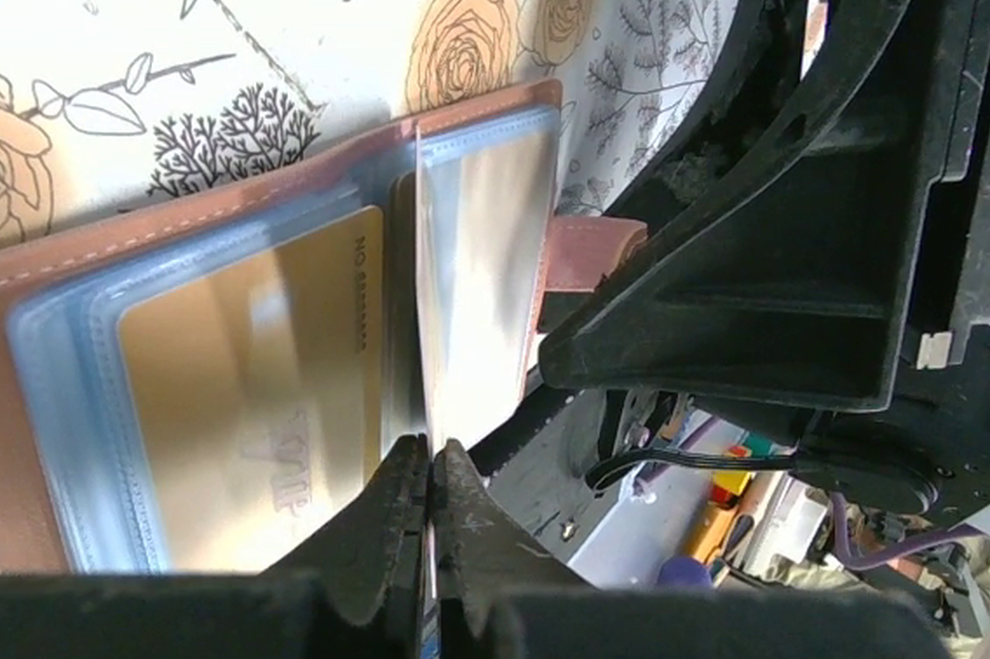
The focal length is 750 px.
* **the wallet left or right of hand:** left
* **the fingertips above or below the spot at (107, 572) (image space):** above
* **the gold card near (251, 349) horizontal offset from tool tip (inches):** left: 1.2
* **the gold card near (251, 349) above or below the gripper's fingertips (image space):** above
